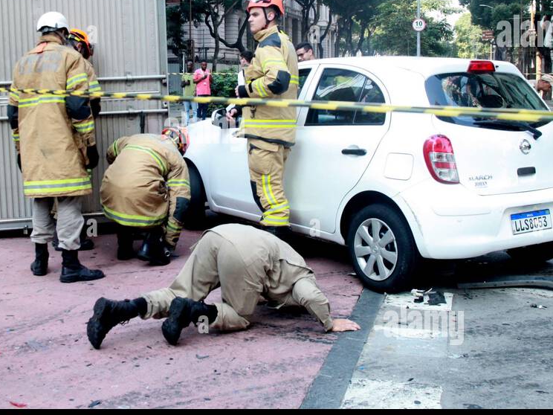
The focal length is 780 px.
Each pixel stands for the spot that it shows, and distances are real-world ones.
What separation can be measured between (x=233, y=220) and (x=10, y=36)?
298 cm

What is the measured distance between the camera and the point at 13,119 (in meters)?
6.24

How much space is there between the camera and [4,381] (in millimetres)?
4013

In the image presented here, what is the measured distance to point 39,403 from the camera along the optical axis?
3732mm

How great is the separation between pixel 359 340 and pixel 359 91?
2.13m

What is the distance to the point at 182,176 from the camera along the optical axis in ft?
21.4

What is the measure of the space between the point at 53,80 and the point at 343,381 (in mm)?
3347

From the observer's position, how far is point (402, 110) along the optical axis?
169 inches

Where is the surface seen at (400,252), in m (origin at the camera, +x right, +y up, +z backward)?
(0.84, -0.31, -5.48)

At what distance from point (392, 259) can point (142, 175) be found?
84.3 inches

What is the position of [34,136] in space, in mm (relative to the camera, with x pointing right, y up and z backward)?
(-1888, 552, -5920)

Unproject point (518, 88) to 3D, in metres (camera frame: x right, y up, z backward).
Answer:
(1.84, 0.91, -6.09)

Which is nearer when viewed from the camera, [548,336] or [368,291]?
[548,336]

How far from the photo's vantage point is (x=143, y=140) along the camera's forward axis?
21.6 ft

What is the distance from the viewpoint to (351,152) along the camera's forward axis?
583 centimetres

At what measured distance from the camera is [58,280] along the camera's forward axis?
6.07 m

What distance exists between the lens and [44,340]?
4.66 metres

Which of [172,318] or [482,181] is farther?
[482,181]

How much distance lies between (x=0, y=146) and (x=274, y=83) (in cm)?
295

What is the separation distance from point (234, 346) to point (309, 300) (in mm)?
518
